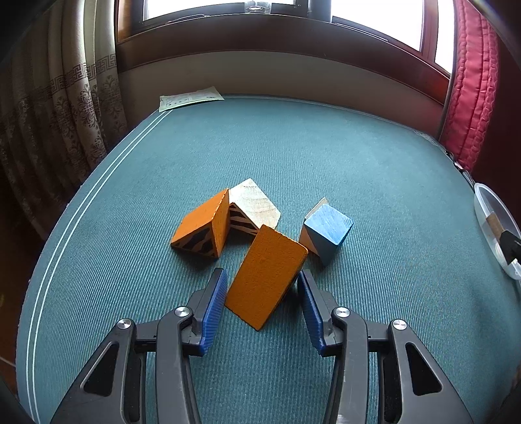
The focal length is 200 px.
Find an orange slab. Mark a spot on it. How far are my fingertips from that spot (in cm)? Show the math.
Where the fingertips would meet: pixel (260, 273), depth ≈ 13.1 cm
Orange slab: pixel (274, 259), depth ≈ 10.7 cm
Forward = object depth - fingertip depth = 10.7 - 13.1 = -2.4 cm
Right of the fingertips ≈ 0.7 cm
Down from the fingertips ≈ -1.4 cm
Distance = sqrt(forward^2 + right^2 + down^2) = sqrt((-2.4)^2 + 0.7^2 + (-1.4)^2) = 2.9 cm
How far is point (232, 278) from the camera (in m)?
0.132
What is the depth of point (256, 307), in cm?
11.1
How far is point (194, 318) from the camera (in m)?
0.074
